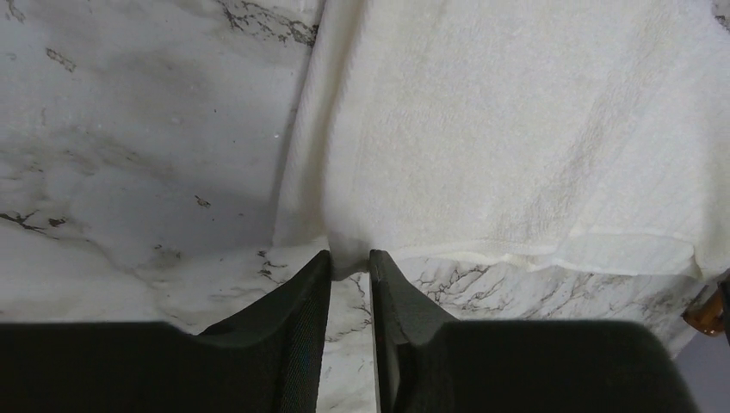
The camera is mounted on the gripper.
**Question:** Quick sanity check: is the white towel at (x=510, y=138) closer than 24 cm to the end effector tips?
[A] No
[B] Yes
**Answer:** B

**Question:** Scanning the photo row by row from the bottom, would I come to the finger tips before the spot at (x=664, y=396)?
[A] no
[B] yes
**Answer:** A

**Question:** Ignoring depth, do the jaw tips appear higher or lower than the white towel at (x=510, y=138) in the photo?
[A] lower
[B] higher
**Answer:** A

